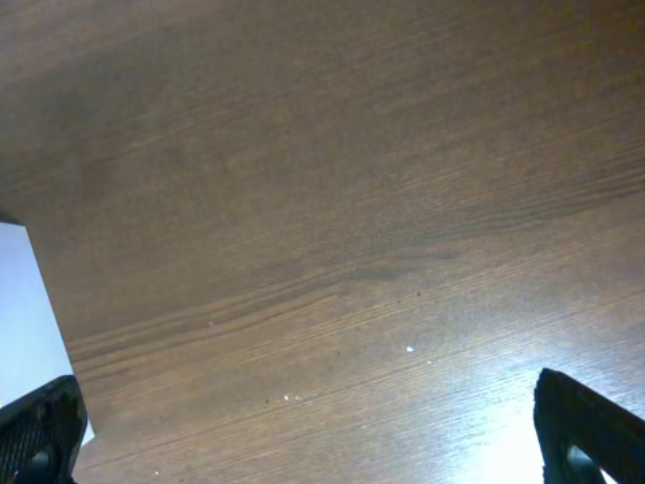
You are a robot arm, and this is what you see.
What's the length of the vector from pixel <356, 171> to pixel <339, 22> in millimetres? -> 134 mm
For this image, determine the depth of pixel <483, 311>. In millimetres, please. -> 365 mm
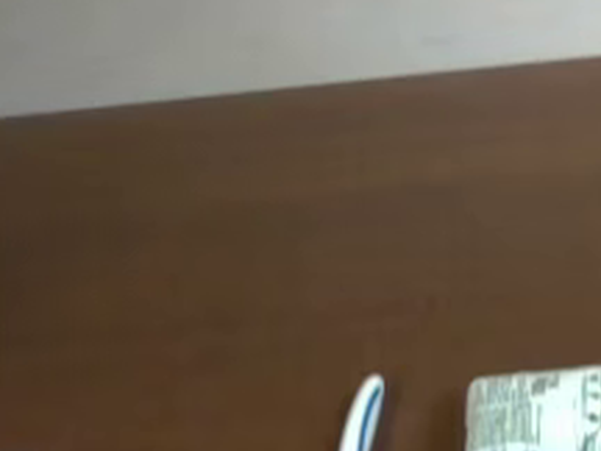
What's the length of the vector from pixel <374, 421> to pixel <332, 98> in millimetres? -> 314 mm
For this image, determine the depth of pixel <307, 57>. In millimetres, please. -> 626 mm
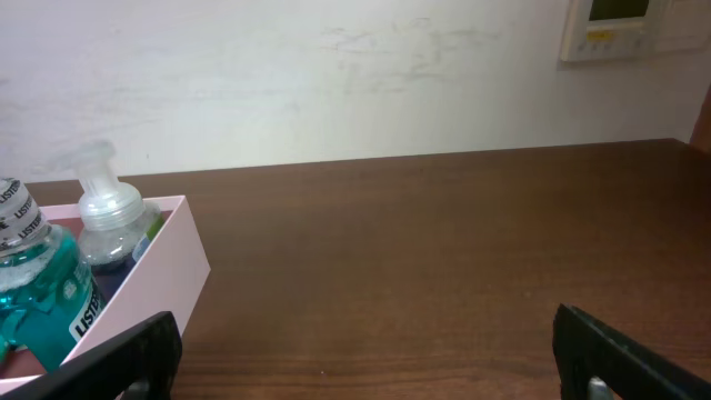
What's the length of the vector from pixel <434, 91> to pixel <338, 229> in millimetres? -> 278 mm
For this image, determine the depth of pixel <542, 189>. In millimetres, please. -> 494 mm
